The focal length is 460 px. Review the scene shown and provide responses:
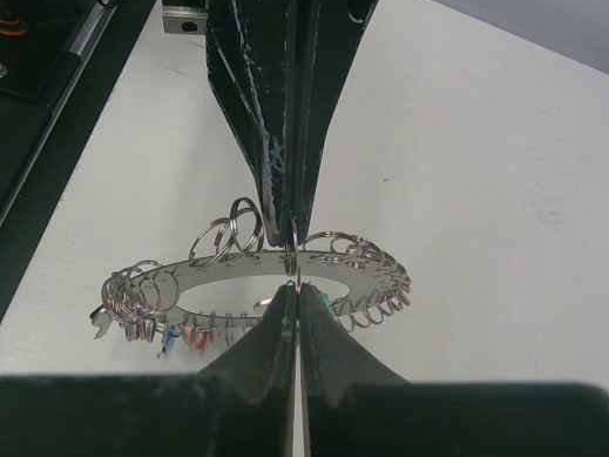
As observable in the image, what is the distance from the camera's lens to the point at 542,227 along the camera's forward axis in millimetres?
491

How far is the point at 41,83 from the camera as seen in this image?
1.270ft

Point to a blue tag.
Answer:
(169, 340)

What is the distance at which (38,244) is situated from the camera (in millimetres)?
342

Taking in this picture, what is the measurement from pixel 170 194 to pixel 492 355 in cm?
32.1

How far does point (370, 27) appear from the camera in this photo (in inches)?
21.28

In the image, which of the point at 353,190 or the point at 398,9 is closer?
the point at 353,190

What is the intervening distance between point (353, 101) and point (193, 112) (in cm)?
16.9

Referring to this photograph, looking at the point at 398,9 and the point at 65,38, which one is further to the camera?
the point at 398,9

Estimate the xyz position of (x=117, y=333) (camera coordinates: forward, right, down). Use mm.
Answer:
(333, -138, 77)

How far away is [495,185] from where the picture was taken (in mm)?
497

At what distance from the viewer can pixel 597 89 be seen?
61.8cm

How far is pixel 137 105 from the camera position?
0.413m

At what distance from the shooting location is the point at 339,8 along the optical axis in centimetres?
13.1

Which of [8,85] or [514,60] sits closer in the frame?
[8,85]

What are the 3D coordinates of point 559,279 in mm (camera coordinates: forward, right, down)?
(470, 263, 52)

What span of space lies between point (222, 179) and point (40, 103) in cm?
16.3

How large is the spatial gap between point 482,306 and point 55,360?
36.3 cm
